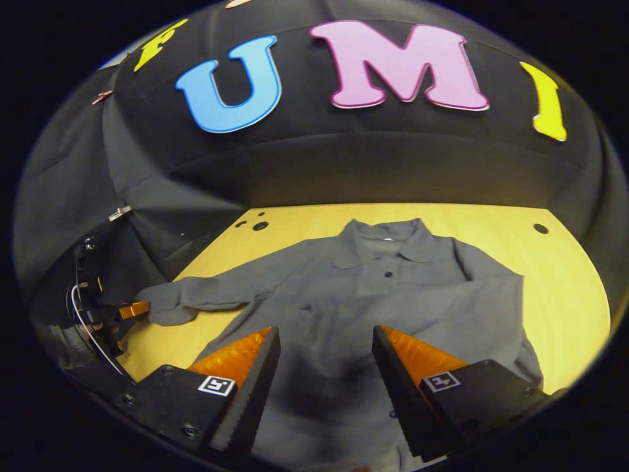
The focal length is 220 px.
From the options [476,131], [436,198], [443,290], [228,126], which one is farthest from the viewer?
[436,198]

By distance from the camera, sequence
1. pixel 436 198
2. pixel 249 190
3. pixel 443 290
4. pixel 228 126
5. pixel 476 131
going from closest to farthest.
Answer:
pixel 443 290 < pixel 476 131 < pixel 228 126 < pixel 436 198 < pixel 249 190

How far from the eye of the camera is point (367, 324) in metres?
0.266

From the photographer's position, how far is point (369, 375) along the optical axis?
0.194 m

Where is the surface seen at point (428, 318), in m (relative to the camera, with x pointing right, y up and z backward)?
(0.163, -0.133, -0.247)

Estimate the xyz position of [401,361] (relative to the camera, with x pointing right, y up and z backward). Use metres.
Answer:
(0.046, -0.076, -0.086)

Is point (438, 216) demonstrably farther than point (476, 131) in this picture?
Yes

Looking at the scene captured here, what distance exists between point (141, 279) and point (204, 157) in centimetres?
66.9

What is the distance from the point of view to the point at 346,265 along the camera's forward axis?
16.17 inches

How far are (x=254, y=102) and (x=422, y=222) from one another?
0.526 metres

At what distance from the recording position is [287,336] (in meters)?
0.275

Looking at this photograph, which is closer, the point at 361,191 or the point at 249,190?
the point at 361,191

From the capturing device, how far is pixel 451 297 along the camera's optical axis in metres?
0.262

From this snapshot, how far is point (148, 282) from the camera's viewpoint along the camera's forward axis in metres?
0.711

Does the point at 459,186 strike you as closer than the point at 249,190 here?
Yes

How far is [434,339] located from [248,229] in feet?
2.035

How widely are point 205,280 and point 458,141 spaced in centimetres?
69.6

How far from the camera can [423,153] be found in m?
0.428

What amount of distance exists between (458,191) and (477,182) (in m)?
0.068

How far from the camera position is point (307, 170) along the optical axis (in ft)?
1.865

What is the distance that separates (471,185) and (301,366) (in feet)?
2.015

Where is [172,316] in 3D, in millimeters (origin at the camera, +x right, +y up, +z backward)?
(-310, -196, -347)

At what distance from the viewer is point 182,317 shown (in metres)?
0.348
